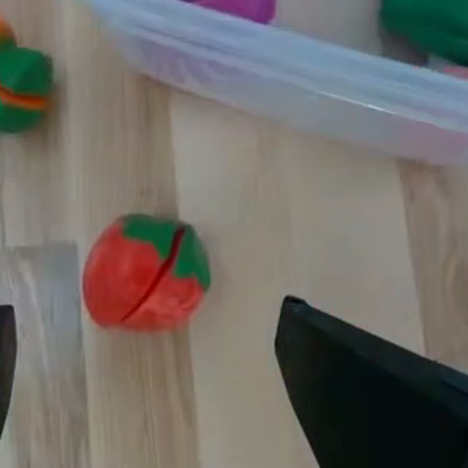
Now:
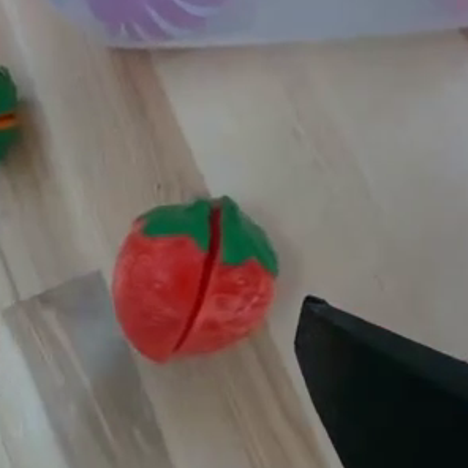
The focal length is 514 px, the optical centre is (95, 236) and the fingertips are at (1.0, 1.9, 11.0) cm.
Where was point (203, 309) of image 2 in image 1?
[148, 300]
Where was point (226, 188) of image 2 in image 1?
[192, 210]
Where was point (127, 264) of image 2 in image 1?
[103, 251]
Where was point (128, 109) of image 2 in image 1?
[138, 122]
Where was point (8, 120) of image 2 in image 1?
[42, 102]
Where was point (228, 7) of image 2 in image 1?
[238, 81]
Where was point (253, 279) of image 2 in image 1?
[190, 290]
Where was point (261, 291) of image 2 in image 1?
[192, 301]
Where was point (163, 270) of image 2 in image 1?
[129, 264]
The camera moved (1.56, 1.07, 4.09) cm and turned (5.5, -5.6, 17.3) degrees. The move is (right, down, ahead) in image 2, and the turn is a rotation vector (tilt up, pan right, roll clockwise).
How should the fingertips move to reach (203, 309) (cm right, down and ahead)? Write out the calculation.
In image 1: (148, 300)
Lens distortion: small
Corrected for the turn = (148, 300) rotated by (-5.5, 5.6, -17.3) degrees = (225, 325)
Parallax in x = 225 − 203 = 22 px
Pixels from centre = 225 − 95 = 130 px
Depth = (focal length × move right − pixels from centre × move ahead) / parallax = (514 × 1.56 − 130 × 4.09) / 22 = (801.84 − 531.7) / 22 = 270.14 / 22 = 12.3 cm
Right of the camera = (x − centre x) × depth / focal length = (203 − 95) × 12.3 / 514 = 2.6 cm
Down from the camera = (y − centre y) × depth / focal length = (309 − 236) × 12.3 / 514 = 1.7 cm
From the fingertips = (right, down, depth) − fingertips = (2.6, 1.7, 12.3) − (1.0, 1.9, 11.0) = (1.6, -0.2, 1.3) cm
Between the fingers? maybe
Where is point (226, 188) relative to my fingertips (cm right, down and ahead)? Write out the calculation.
In image 1: (192, 210)
Lens distortion: small
Corrected for the turn = (192, 210) rotated by (-5.5, 5.6, -17.3) degrees = (239, 223)
Parallax in y = 223 − 188 = 35 px
Pixels from centre = 223 − 236 = -13 px
Depth = (focal length × move down − pixels from centre × move ahead) / parallax = (514 × 1.07 − (-13) × 4.09) / 35 = (549.98 − (-53.17)) / 35 = 603.15 / 35 = 17.2 cm
Right of the camera = (x − centre x) × depth / focal length = (226 − 95) × 17.2 / 514 = 4.4 cm
Down from the camera = (y − centre y) × depth / focal length = (188 − 236) × 17.2 / 514 = -1.6 cm
From the fingertips = (right, down, depth) − fingertips = (4.4, -1.6, 17.2) − (1.0, 1.9, 11.0) = (3.4, -3.5, 6.2) cm
Between the fingers? no
